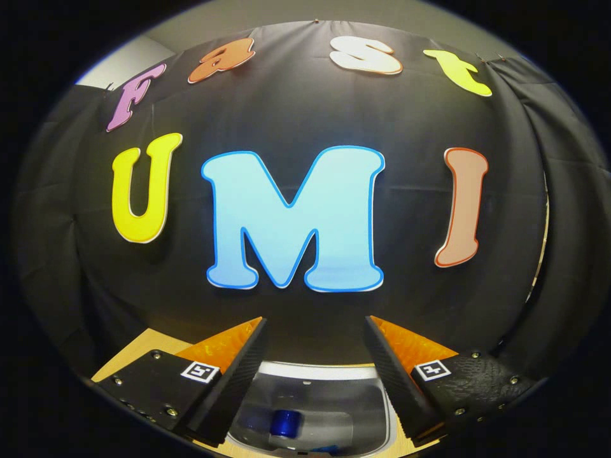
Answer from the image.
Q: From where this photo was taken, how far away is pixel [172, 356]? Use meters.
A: 0.064 m.
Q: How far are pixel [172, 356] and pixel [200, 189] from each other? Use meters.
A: 0.381 m.
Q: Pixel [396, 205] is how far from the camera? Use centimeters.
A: 34.6 cm.
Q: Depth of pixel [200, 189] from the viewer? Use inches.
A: 14.8 in.
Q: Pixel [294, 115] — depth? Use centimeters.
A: 34.1 cm.
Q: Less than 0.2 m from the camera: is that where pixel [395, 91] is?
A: No.
